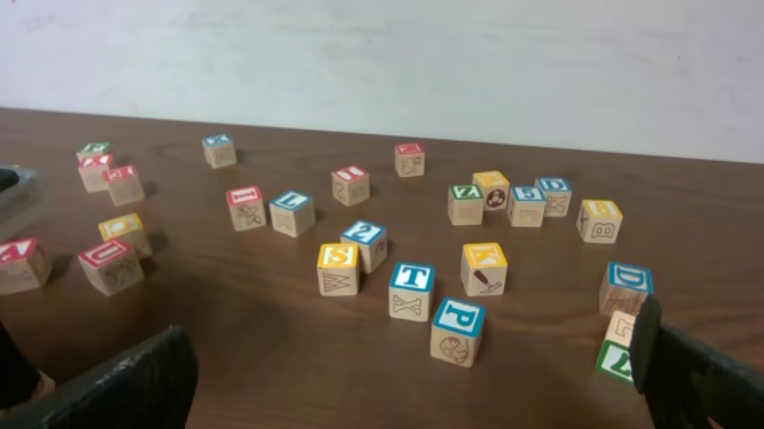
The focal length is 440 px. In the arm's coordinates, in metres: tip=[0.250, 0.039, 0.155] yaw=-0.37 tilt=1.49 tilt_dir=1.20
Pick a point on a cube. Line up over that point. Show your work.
Cube: pixel (459, 322)
Spot straight below the gripper: below the picture
Gap right in the picture ≈ 0.028 m
Gap up in the picture ≈ 0.145 m
Picture right, in the arm's axes = (cos(yaw), sin(yaw)) = (cos(-0.37), sin(-0.37)) = (0.932, -0.362)
Picture up, in the arm's axes = (-sin(yaw), cos(yaw)) = (0.362, 0.932)
Move = gap right × picture right + gap up × picture up = 0.028 × (0.932, -0.362) + 0.145 × (0.362, 0.932) = (0.079, 0.125) m
New position = tip + move = (0.250, 0.039) + (0.079, 0.125) = (0.329, 0.164) m
Distance to move = √(0.079² + 0.125²) = 0.148 m
Already lined up (within 0.02 m)? 0.148 ≥ 0.02, so no
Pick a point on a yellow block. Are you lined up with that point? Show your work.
Yellow block: pixel (485, 256)
Spot straight below the gripper: below the picture
Gap right in the picture ≈ 0.057 m
Gap up in the picture ≈ 0.219 m
Picture right, in the arm's axes = (cos(yaw), sin(yaw)) = (cos(-0.37), sin(-0.37)) = (0.932, -0.362)
Picture up, in the arm's axes = (-sin(yaw), cos(yaw)) = (0.362, 0.932)
Move = gap right × picture right + gap up × picture up = 0.057 × (0.932, -0.362) + 0.219 × (0.362, 0.932) = (0.132, 0.183) m
New position = tip + move = (0.250, 0.039) + (0.132, 0.183) = (0.382, 0.222) m
Distance to move = √(0.132² + 0.183²) = 0.226 m
Lined up (within 0.02 m)? 0.226 ≥ 0.02, so no
